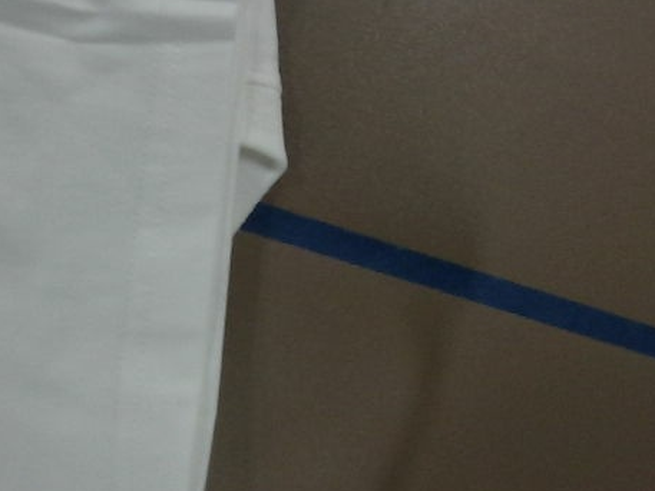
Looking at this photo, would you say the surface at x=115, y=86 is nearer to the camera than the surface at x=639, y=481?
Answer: yes
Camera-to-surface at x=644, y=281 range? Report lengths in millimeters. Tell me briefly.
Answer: It's roughly 225 mm from the lens.
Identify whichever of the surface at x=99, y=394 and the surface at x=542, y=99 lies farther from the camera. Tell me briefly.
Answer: Farther: the surface at x=542, y=99
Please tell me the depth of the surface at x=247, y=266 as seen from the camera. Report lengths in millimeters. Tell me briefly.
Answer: Its depth is about 199 mm.
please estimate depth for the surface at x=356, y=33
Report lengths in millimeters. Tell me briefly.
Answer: 203 mm or so.
